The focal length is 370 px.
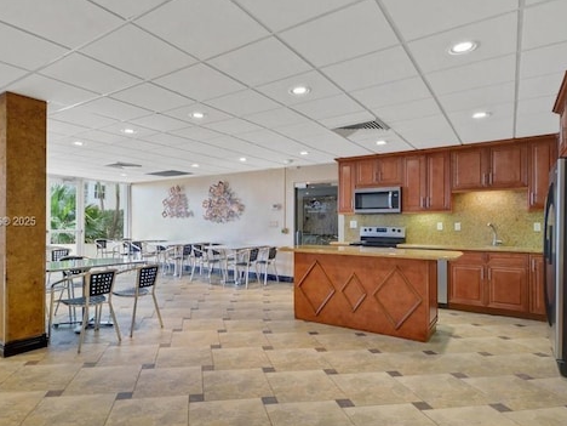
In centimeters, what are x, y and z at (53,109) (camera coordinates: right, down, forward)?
(-251, -112, 396)

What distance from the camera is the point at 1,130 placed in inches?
136

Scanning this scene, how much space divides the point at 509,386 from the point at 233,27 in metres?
3.36

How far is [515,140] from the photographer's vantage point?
5.47 m

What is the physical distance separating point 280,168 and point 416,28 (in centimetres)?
603

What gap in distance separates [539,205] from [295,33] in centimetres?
470

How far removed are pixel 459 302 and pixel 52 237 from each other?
32.4 feet

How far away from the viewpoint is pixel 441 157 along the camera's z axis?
6.11m

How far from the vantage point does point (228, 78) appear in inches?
122

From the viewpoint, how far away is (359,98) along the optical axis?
12.0ft

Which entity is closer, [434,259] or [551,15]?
[551,15]

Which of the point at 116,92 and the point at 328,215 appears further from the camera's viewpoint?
the point at 328,215

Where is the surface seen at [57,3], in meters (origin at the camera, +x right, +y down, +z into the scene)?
(-1.26, -1.17, 2.04)

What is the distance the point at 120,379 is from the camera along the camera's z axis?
9.66 ft

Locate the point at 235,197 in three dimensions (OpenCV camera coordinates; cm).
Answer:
(-120, -39, 916)

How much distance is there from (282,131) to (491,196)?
353 centimetres

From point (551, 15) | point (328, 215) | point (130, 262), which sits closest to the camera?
point (551, 15)

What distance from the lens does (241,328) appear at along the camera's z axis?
447cm

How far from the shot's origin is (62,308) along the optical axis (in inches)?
210

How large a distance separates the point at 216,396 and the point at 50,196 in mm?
9721

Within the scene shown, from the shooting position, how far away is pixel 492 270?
5350 millimetres

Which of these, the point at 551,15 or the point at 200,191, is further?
the point at 200,191

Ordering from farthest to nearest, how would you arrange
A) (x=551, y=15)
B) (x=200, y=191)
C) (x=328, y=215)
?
(x=200, y=191) → (x=328, y=215) → (x=551, y=15)
